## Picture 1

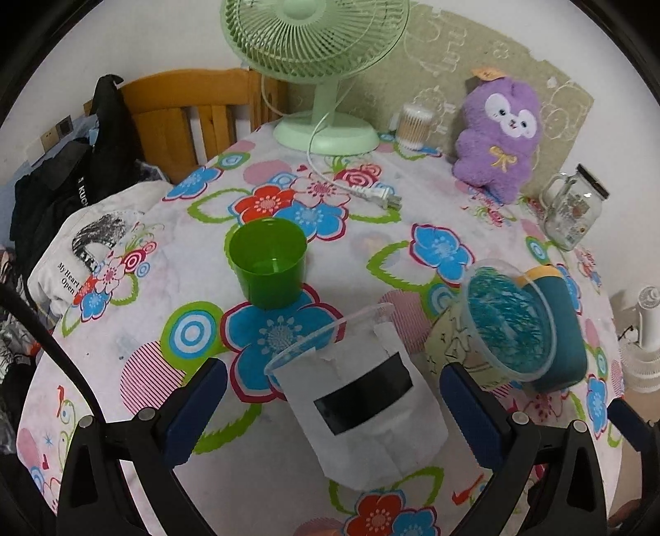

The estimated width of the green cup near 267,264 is 5.1 cm.
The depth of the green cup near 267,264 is 19.5 cm.
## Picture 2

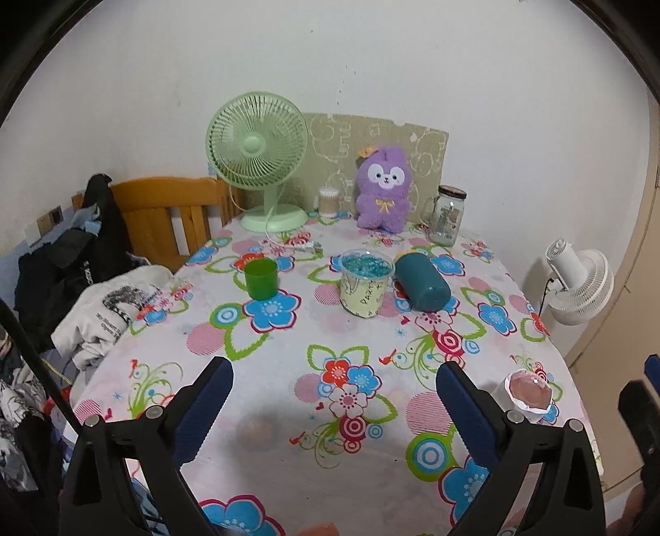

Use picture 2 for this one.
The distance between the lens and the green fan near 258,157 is 44.2 cm.
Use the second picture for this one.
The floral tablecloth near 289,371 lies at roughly 28.0 cm from the camera.
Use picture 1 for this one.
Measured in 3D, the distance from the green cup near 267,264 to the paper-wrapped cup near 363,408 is 13.7 cm.
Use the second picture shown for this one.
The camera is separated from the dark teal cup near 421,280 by 36.4 cm.
